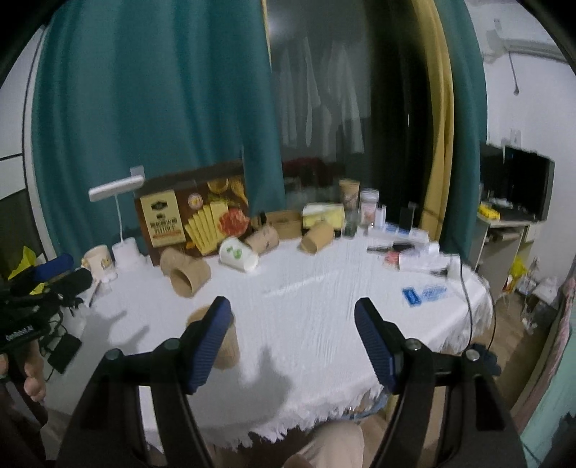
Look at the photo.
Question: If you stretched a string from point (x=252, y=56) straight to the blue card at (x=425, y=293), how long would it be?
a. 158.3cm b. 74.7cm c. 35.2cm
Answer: b.

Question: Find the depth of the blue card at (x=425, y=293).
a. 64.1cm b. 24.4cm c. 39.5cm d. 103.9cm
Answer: c.

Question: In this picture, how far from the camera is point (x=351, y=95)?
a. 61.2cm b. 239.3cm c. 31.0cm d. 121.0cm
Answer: d.

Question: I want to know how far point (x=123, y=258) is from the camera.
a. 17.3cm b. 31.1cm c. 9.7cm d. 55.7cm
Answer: d.

